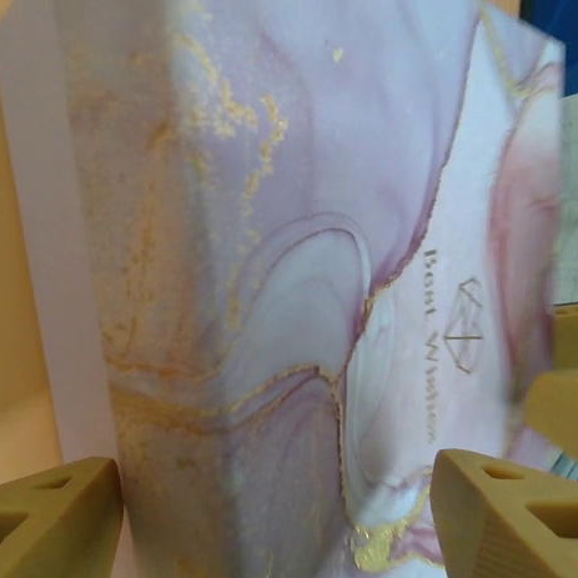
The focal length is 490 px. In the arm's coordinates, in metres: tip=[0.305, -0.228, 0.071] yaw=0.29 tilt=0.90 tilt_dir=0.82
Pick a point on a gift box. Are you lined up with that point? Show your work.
Gift box: at (291, 205)
Where the gripper would land if it went straight down: (272, 474)
Gap right in the picture ≈ -0.013 m (measured in the arm's xy plane; from this camera angle, the point appears right of the landing spot)
Gap up in the picture ≈ 0.049 m
Picture right, in the arm's axes = (cos(yaw), sin(yaw)) = (cos(0.29), sin(0.29)) = (0.958, 0.286)
Picture up, in the arm's axes = (-sin(yaw), cos(yaw)) = (-0.286, 0.958)
Move = gap right · picture right + gap up · picture up = -0.013 · (0.958, 0.286) + 0.049 · (-0.286, 0.958) = (-0.026, 0.043) m
Target = tip + move = (0.305, -0.228) + (-0.026, 0.043) = (0.279, -0.185) m
Length of the move = √((-0.026)² + 0.043²) = 0.050 m
Lined up (within 0.02 m)? 0.050 ≥ 0.02, so no
